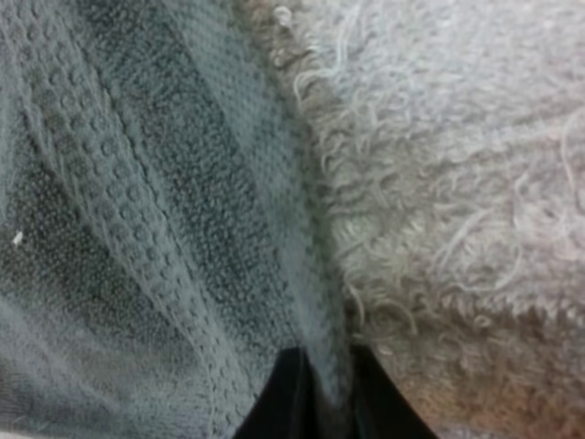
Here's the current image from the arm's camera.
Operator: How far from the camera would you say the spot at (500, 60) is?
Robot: 0.077 m
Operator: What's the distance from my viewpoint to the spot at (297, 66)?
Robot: 0.104 m
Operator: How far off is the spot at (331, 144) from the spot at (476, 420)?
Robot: 0.058 m
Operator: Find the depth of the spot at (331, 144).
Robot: 0.105 m
